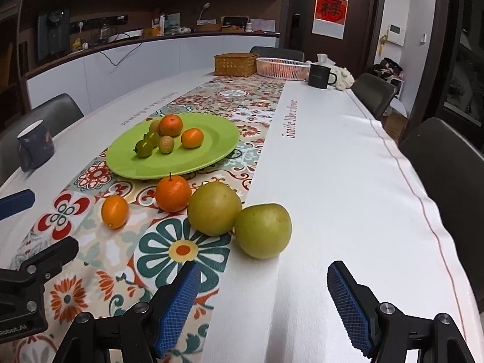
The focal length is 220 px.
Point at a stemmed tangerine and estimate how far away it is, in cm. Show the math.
Pixel: (173, 193)
Edge pixels: (166, 212), (179, 175)
Size in pixels = √((179 − 166)² + (212 − 175)²) = 39 px
Physical size ≈ 4.0 cm
Depth = focal length × physical size ÷ size in pixels = 220 × 4.0 ÷ 39 = 22.6 cm
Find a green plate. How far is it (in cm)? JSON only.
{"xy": [217, 144], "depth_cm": 32.4}
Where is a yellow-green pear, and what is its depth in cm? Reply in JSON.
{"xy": [214, 213], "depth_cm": 18.5}
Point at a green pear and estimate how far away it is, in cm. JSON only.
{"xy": [263, 231], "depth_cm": 17.1}
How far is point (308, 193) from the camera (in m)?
0.27
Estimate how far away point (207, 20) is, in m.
1.60
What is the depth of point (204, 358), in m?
0.13
